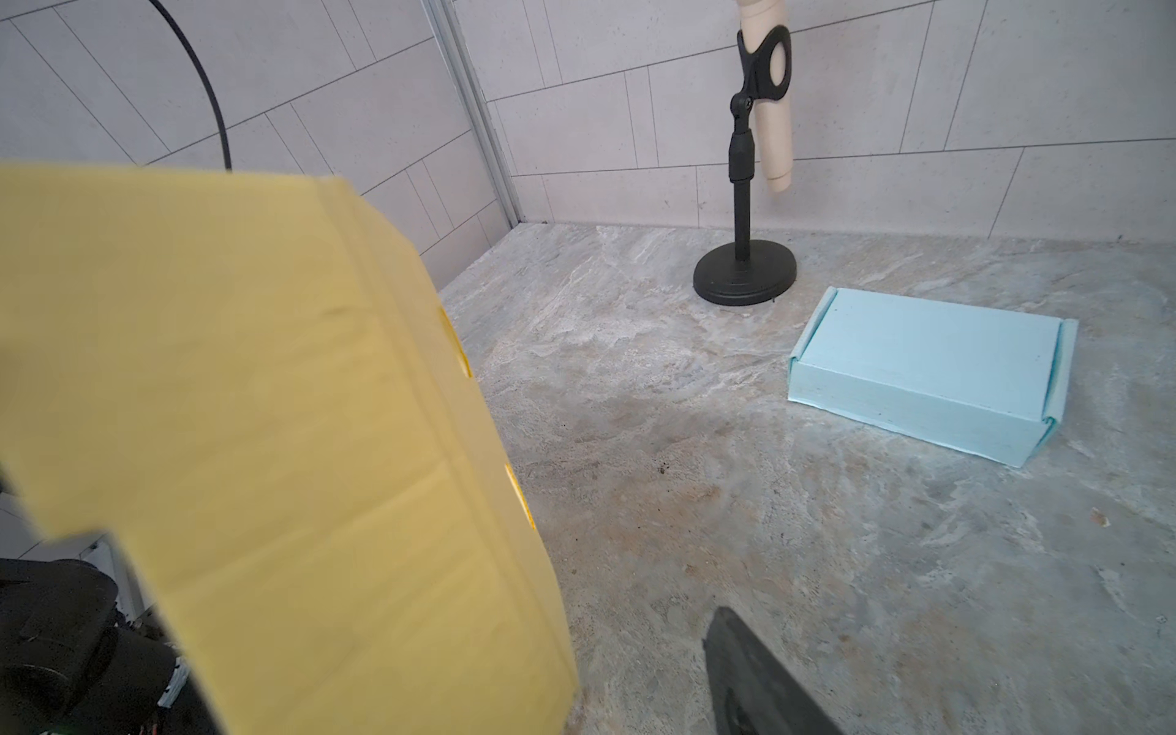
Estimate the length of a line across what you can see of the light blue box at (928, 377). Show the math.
Real span ≈ 11.1 cm
Endpoints: (920, 438), (939, 302)
Apparent span = sqrt((939 - 920)^2 + (438 - 302)^2) = 137 px
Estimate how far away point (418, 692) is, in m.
0.061
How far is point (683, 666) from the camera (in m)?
0.261
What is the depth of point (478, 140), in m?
0.798
